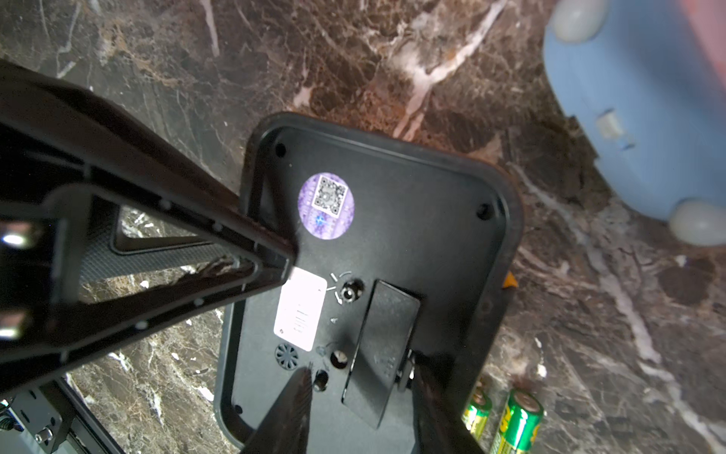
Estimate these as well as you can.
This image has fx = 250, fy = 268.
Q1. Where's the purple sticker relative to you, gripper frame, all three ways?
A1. Left by 1.3 centimetres; up by 5.3 centimetres; forward by 2.6 centimetres.

